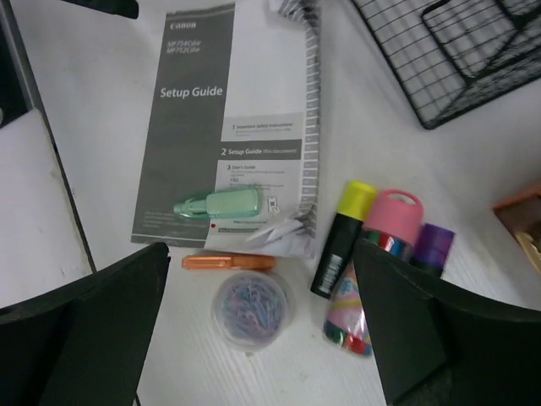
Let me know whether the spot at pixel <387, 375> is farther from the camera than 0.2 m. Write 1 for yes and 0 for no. 0
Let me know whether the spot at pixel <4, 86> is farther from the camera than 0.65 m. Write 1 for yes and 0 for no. 0
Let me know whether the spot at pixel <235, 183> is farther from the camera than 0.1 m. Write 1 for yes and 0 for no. 1
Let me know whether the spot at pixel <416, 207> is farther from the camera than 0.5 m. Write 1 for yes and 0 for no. 0
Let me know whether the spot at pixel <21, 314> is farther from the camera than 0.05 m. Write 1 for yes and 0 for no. 1
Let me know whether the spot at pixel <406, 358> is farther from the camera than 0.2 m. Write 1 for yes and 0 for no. 0
